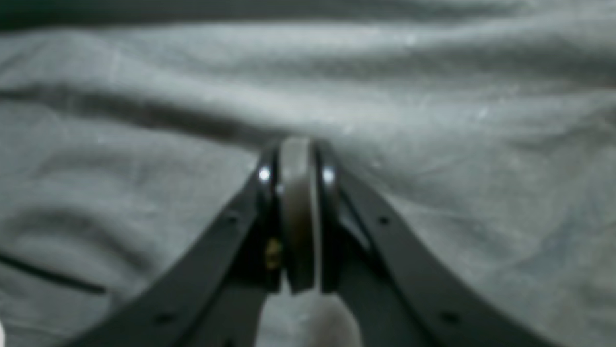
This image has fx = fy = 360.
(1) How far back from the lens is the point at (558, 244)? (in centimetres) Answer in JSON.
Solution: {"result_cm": 16.1}
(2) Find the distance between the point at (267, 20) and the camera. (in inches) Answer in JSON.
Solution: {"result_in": 7.4}
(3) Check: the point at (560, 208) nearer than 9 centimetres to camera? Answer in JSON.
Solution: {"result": false}
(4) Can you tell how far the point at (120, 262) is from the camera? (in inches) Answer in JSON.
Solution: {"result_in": 6.2}
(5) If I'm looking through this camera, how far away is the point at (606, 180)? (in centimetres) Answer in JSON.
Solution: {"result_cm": 17.0}
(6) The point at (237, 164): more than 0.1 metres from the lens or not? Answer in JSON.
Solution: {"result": true}
